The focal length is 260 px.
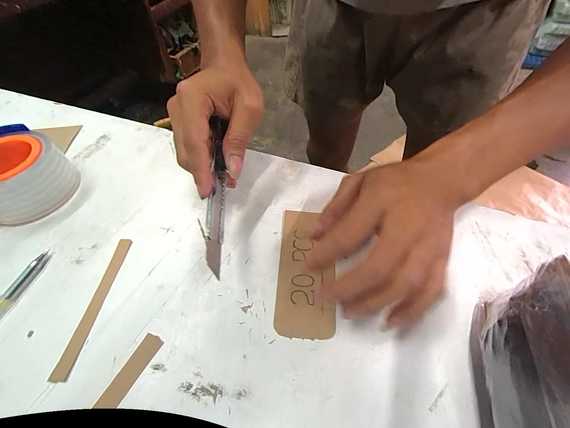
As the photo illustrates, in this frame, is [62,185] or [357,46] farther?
[357,46]

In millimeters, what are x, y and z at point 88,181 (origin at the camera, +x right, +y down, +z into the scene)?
(-236, -38, 311)

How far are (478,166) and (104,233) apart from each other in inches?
13.62

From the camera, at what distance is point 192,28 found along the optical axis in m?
1.314

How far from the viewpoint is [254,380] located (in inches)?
7.12

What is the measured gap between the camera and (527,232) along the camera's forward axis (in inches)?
9.16

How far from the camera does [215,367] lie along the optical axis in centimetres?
18.7

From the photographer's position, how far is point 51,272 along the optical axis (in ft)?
0.793

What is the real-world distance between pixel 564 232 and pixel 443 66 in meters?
0.291

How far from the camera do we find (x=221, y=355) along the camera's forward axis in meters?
0.191

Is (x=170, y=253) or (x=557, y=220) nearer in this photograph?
(x=170, y=253)

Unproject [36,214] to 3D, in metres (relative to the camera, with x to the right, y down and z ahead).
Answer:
(-0.265, 0.001, 0.277)

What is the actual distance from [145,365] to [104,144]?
296mm

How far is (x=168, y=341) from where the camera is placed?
19.9 centimetres

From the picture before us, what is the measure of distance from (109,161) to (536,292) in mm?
421

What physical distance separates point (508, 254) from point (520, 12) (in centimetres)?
35.1

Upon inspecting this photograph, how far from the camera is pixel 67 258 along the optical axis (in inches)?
9.79

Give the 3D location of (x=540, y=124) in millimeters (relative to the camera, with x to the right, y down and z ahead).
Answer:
(193, -67, 197)

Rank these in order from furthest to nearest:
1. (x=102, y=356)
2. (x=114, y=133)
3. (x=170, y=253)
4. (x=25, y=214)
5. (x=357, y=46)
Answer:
1. (x=357, y=46)
2. (x=114, y=133)
3. (x=25, y=214)
4. (x=170, y=253)
5. (x=102, y=356)

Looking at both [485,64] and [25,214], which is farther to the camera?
[485,64]

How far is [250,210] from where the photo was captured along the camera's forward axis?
270mm

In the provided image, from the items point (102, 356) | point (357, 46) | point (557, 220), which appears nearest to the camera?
point (102, 356)

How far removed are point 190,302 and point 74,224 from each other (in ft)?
0.537
